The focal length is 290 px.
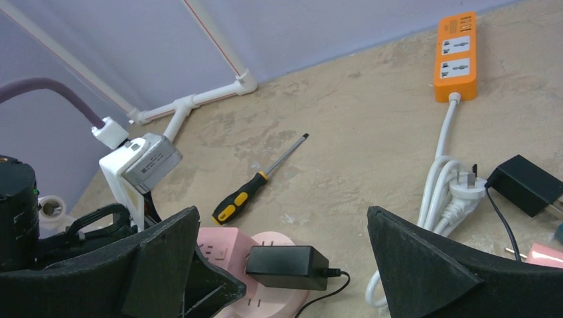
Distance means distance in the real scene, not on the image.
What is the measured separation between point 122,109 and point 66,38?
0.198m

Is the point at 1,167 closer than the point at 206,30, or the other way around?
the point at 1,167

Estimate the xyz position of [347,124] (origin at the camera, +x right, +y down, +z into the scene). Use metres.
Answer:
(0.094, -0.060, 0.449)

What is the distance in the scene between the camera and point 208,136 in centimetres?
61.4

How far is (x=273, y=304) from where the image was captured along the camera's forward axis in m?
0.300

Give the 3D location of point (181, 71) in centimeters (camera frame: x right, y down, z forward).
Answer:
(-25.9, -22.6, 70.4)

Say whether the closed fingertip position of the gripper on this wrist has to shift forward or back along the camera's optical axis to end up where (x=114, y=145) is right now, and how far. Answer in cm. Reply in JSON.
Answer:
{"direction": "forward", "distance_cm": 7.7}

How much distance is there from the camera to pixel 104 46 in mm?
687

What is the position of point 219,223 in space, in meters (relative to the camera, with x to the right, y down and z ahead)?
(-0.098, 0.088, 0.420)

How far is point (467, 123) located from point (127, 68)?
760 millimetres

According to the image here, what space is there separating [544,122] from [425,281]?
34.1cm

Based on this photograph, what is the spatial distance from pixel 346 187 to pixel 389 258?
0.876ft

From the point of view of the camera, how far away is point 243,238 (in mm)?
307

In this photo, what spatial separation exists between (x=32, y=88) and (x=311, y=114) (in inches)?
15.22

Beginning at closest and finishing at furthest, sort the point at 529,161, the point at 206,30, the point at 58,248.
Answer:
the point at 58,248, the point at 529,161, the point at 206,30

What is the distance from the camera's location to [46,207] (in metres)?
0.419

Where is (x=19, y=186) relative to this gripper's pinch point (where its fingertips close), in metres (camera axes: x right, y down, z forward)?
(-0.142, -0.014, 0.005)

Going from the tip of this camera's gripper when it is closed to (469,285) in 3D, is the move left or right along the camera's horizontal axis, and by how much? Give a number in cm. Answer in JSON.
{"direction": "right", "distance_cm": 4.5}

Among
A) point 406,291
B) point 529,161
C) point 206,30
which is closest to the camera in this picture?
point 406,291

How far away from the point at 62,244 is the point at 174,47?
0.559 metres

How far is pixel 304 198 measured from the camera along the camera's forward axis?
403 mm

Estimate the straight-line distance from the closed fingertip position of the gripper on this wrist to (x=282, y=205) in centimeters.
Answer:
26.5

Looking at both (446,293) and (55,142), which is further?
(55,142)

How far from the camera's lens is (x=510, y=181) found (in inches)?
10.27

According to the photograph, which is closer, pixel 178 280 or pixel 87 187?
pixel 178 280

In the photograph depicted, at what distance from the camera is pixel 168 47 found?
2.152 feet

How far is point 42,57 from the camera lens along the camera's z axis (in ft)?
2.374
